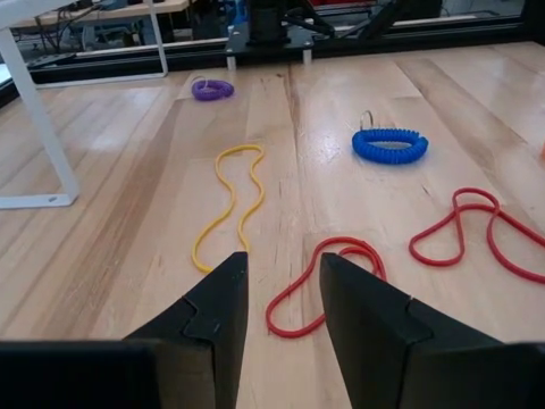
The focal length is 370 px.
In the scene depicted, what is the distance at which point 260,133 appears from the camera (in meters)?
0.353

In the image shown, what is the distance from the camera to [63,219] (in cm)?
26.2

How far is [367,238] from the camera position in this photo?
0.226 metres

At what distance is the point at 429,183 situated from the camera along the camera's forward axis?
0.267 meters

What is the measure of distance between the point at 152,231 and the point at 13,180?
6.76 inches

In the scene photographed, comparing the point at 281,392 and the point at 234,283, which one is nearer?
the point at 234,283

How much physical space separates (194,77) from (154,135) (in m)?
0.176

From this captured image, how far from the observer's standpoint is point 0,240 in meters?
0.248

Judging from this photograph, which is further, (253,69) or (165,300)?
(253,69)

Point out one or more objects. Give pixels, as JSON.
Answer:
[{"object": "red rubber band", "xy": [313, 259]}]

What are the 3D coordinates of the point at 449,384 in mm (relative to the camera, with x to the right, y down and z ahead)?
(23, 24, 49)

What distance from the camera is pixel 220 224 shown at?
246mm

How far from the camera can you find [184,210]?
0.856 feet

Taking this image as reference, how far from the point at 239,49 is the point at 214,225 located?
0.354 m

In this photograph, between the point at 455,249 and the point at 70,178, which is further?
the point at 70,178

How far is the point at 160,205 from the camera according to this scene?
10.56 inches

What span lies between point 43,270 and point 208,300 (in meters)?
0.197

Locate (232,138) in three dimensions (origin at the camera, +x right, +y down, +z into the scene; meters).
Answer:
(-0.039, -0.063, 0.349)
